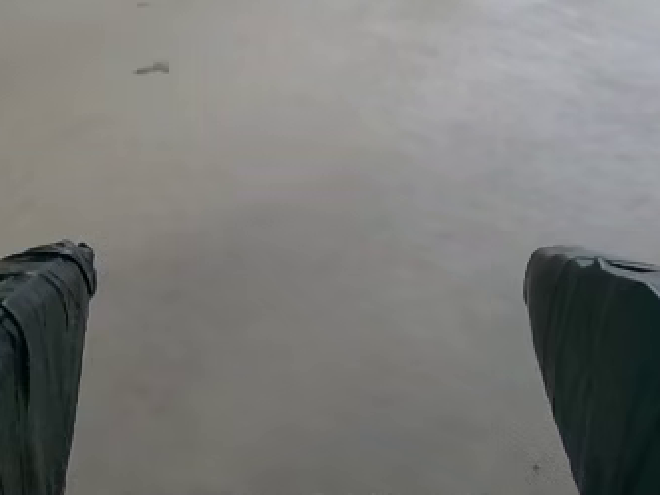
How far does the camera sit from the spot at (203, 231)?
a. 279 millimeters
b. 159 millimeters
b
How far does the camera sit from the spot at (613, 68)?
a. 596 millimeters
b. 203 millimeters
c. 347 millimeters
d. 118 millimeters
b
How far does the camera sit from the spot at (619, 177)?
a. 174 millimeters
b. 326 millimeters
c. 1137 millimeters
d. 608 millimeters
a
How far does the camera sit from the spot at (142, 16)?
a. 123 millimeters
b. 388 millimeters
c. 218 millimeters
c
How far does the camera sit from the spot at (203, 42)?
a. 209 millimeters
b. 144 millimeters
a
How far does the camera sit from the spot at (277, 420)?
a. 85 millimeters
b. 128 millimeters
b
Where along the depth axis is the spot at (231, 120), counting from the camera?
a. 186 millimeters
b. 332 millimeters
c. 105 millimeters
d. 59 millimeters
a
